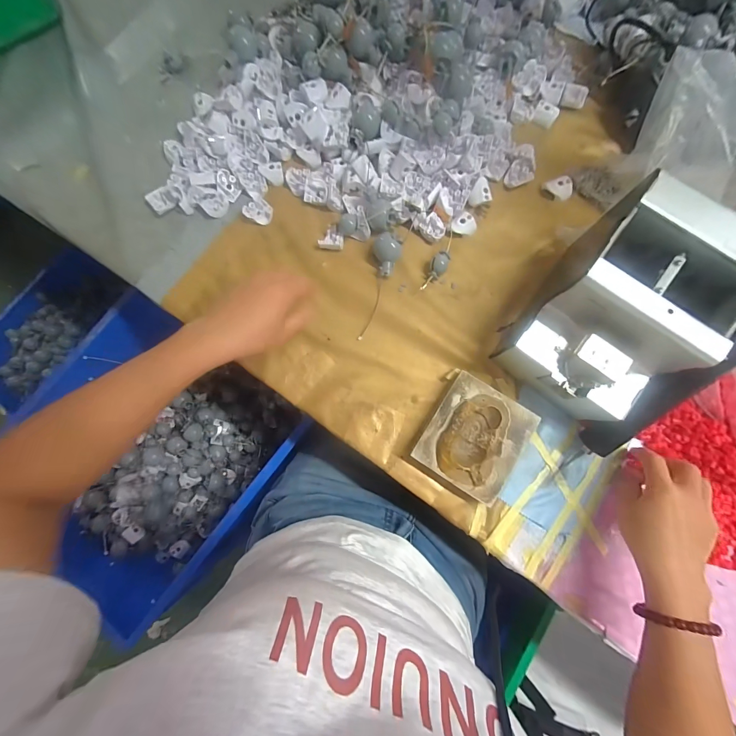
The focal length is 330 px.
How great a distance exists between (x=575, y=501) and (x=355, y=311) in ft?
1.120

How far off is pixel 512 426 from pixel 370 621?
24.4 centimetres

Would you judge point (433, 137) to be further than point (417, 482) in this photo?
Yes

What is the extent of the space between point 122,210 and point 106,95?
0.674 ft

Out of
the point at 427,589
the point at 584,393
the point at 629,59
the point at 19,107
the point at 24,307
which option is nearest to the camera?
the point at 584,393

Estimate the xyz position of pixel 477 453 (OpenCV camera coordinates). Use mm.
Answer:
(124, 96, 370)

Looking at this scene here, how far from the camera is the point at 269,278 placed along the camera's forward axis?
31.5cm

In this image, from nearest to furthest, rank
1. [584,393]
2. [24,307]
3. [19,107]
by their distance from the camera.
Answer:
[584,393] → [19,107] → [24,307]

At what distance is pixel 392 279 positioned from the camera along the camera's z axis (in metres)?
0.423

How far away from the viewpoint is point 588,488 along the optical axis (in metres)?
0.378

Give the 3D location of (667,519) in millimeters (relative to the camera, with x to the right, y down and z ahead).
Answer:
(278, 141, 305)

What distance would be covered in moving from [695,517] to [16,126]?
39.18 inches

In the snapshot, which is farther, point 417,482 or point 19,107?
point 19,107

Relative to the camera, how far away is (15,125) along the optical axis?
0.496 m

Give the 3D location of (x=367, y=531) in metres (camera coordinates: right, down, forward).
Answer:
(-0.001, 0.185, 0.370)

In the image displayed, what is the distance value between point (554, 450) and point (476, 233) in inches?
11.39

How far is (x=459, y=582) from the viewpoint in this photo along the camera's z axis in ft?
1.440

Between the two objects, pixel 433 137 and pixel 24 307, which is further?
pixel 24 307

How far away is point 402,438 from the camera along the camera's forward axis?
395 millimetres

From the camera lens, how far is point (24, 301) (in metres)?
1.003

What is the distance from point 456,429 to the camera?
14.26 inches

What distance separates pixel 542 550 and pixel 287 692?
315 mm

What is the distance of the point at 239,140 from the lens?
452mm
